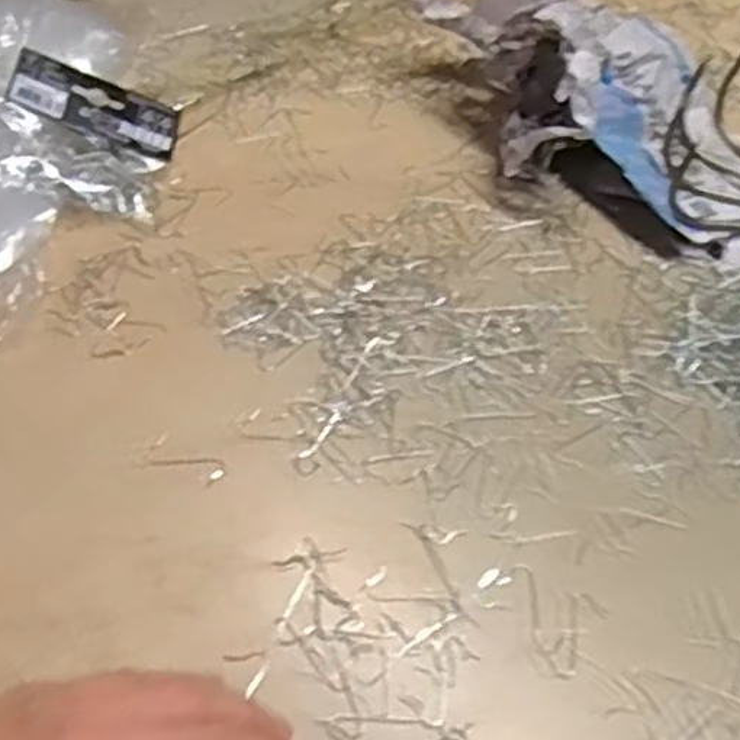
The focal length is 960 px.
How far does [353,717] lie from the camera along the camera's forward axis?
14.25 inches

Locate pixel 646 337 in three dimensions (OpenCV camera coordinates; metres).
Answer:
(0.134, -0.017, 0.486)

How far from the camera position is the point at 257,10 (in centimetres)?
64.1

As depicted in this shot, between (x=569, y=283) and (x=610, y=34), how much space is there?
168 mm

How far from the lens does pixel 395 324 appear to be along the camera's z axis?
0.48 meters

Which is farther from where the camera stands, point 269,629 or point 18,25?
point 18,25

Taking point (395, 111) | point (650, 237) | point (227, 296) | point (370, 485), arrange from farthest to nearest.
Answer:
point (395, 111) → point (650, 237) → point (227, 296) → point (370, 485)

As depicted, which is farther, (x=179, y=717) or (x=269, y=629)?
(x=269, y=629)

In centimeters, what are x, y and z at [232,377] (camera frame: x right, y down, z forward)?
(-6.5, 0.4, 44.8)

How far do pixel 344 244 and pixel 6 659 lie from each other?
25.9 cm

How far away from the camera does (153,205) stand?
1.674 ft

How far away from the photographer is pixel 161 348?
45.6 cm

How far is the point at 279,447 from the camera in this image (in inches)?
16.86

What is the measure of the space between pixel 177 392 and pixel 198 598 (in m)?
0.10

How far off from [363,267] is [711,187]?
0.689ft

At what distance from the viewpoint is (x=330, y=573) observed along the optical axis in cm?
39.3

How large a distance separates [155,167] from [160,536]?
231 millimetres

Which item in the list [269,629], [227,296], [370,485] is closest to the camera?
[269,629]

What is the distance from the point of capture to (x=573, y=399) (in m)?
0.46

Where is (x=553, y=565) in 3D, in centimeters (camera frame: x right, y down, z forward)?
(7.3, 7.8, 40.9)

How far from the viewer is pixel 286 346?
1.516 feet

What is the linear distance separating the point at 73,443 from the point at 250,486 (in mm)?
82

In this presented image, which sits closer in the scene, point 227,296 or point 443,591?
point 443,591
